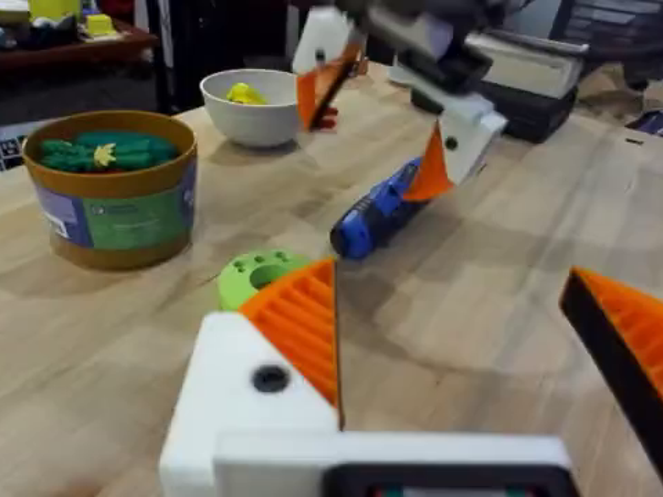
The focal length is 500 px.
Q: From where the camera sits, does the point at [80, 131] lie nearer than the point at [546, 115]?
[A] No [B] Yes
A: [B]
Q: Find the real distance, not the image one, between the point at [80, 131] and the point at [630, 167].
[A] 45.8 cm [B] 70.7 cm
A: [B]
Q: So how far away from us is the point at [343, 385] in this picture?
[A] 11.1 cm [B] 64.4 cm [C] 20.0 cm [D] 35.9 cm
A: [D]
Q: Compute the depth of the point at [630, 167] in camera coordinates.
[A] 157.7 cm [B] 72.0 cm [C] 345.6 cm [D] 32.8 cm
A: [B]
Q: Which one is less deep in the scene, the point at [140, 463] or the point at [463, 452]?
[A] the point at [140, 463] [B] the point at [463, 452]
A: [B]
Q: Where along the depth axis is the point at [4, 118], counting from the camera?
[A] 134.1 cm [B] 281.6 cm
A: [B]
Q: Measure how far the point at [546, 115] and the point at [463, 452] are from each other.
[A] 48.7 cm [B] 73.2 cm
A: [B]
